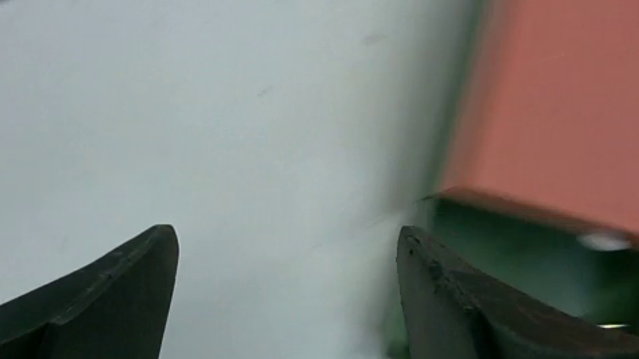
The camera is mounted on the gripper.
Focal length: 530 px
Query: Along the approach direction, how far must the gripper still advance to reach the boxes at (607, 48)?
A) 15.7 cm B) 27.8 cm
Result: A
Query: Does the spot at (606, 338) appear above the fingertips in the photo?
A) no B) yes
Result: A
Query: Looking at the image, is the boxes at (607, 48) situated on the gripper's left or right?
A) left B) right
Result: B
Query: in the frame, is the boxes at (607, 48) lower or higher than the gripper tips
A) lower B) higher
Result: B
